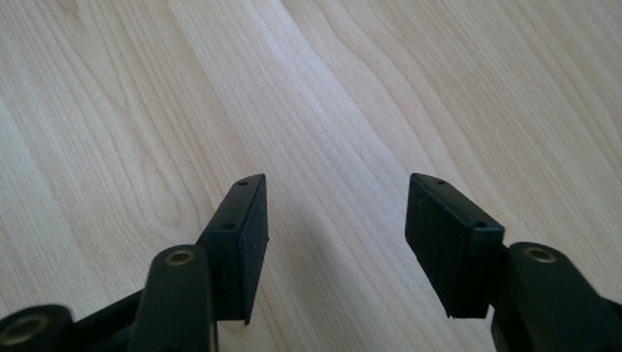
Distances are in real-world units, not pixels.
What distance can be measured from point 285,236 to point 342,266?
0.029 meters

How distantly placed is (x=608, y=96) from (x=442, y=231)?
20.3cm

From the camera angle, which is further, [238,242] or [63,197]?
[63,197]

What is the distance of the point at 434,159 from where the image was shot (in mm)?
164

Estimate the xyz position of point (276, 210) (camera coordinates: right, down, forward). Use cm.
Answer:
(-1.5, 1.6, 14.3)

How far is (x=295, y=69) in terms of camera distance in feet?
0.523

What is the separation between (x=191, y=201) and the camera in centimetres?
13.7

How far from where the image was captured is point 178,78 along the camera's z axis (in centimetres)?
14.7

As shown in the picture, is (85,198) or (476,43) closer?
(85,198)

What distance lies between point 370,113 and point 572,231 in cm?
12.8

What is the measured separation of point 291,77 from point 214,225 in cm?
10.6

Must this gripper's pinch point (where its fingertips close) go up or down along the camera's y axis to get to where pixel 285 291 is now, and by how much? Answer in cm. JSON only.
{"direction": "down", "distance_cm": 4.3}

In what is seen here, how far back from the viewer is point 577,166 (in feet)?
0.593

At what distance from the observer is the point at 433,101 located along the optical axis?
171 millimetres

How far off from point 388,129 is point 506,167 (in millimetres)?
70

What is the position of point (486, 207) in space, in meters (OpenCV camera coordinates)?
(0.091, 0.016, 0.164)

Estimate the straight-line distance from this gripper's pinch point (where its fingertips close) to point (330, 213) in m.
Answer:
0.037

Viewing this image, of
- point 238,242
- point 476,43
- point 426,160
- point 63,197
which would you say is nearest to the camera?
point 238,242

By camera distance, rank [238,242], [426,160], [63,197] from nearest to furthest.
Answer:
[238,242] → [63,197] → [426,160]

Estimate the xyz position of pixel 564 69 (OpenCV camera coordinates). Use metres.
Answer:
(0.157, -0.066, 0.196)

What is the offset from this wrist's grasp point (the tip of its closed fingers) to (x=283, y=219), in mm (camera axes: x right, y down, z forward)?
(-21, 13, 31)

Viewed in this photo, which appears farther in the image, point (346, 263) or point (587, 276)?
point (587, 276)

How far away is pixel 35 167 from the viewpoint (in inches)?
5.02

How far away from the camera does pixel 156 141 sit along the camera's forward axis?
13.9 centimetres

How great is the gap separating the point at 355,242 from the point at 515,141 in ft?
0.360

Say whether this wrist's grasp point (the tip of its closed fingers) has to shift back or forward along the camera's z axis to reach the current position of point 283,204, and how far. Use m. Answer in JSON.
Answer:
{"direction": "forward", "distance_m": 0.032}

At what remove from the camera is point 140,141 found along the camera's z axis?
0.451 ft
